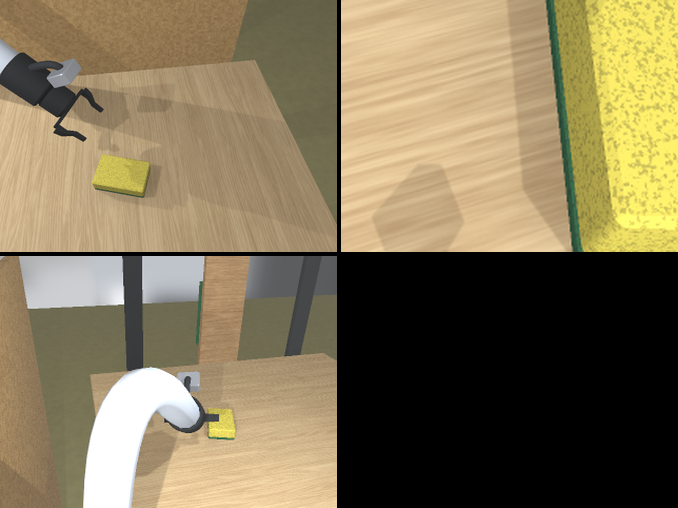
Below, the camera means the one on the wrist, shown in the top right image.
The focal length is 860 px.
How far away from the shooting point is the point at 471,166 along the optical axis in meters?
0.207

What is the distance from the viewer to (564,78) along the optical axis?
21.2 cm

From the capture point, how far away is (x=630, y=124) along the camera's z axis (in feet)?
0.603

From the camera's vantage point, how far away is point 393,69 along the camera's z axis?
0.214 metres

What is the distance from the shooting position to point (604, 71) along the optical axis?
18.8cm

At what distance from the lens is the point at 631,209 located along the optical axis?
0.175 m
